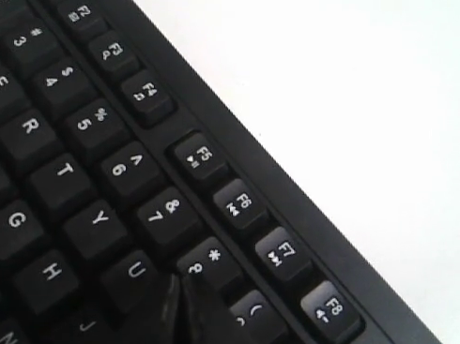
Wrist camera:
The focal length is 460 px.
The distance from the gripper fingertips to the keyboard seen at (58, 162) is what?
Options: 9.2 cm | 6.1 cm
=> 6.1 cm
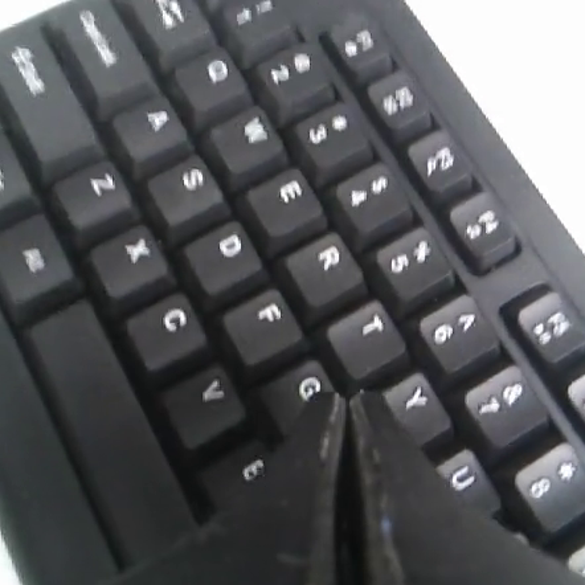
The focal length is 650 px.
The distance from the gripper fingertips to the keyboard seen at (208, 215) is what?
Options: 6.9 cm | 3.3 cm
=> 6.9 cm
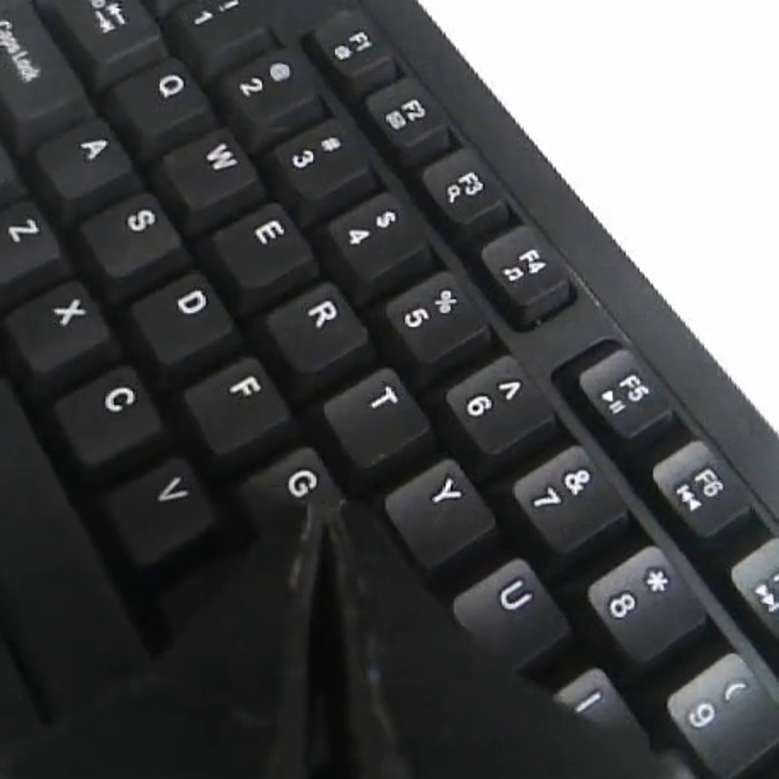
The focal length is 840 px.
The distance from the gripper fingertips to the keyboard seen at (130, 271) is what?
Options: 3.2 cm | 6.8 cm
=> 6.8 cm
